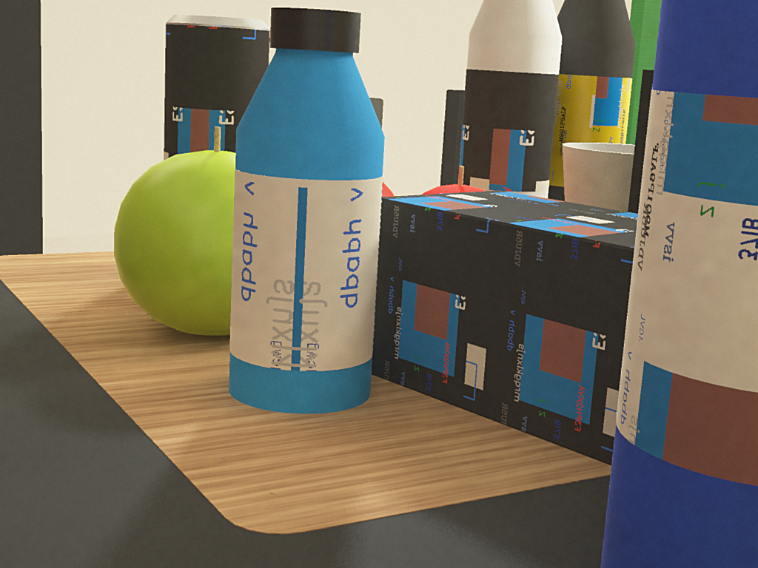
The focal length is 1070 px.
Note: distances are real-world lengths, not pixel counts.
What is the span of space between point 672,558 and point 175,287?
24.4cm

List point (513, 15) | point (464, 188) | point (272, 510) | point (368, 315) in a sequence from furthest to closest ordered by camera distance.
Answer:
point (513, 15) > point (464, 188) > point (368, 315) > point (272, 510)

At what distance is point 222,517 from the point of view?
0.28 metres

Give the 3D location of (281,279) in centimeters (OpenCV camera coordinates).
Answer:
(-3.2, -0.2, 34.9)

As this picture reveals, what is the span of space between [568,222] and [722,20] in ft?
0.52

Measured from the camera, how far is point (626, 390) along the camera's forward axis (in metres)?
0.23

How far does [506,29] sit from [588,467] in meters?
0.40

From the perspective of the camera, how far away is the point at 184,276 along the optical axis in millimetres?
411

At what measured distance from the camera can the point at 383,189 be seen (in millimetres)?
525

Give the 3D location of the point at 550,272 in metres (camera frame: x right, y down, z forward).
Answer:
(0.054, -0.004, 0.336)

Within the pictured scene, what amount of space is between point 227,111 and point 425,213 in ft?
0.63

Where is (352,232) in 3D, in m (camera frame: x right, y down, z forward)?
(-0.009, -0.017, 0.351)

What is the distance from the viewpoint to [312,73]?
0.34 metres

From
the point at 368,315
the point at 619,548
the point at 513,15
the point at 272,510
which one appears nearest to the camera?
the point at 619,548

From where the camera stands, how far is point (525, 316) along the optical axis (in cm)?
34.6

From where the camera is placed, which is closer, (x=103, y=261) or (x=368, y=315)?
(x=368, y=315)

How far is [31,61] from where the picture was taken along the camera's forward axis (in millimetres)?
2144

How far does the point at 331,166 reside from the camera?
34.2 centimetres

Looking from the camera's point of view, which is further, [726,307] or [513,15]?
[513,15]

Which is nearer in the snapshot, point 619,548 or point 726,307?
point 726,307

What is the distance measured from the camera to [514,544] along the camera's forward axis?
26.9cm

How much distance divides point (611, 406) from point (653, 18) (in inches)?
142.23

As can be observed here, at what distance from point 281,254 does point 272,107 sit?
0.156ft
